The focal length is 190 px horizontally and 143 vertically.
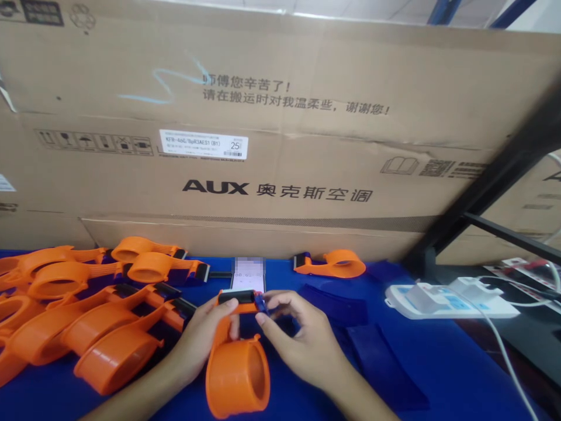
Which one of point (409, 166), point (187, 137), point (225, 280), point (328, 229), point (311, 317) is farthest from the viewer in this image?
point (328, 229)

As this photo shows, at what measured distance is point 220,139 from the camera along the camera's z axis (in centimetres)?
29.8

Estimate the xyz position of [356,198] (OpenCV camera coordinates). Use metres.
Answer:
(0.158, -0.034, 0.418)

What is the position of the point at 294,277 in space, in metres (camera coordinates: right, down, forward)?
(0.032, 0.211, 0.458)

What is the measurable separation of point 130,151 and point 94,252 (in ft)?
1.175

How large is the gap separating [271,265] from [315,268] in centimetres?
10.7

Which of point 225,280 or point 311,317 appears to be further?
point 225,280

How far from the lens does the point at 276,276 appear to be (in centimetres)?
45.2

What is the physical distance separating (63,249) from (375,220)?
2.420 ft

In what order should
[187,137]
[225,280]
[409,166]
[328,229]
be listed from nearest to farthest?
[187,137] → [409,166] → [225,280] → [328,229]

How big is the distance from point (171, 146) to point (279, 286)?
434mm

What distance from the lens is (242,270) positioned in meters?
0.454

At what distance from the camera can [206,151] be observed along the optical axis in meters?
0.308

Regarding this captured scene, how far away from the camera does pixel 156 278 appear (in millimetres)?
371

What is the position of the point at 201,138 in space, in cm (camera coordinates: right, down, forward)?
(-13.1, -15.9, 29.2)

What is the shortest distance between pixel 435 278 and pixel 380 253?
0.460 ft

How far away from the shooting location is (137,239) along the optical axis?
427mm

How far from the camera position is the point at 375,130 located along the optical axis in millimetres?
327

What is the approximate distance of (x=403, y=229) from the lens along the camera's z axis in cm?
50.3

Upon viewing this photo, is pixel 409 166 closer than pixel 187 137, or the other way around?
pixel 187 137

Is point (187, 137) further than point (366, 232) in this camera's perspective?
No

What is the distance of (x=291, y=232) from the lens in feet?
1.547

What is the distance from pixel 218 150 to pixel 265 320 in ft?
1.153
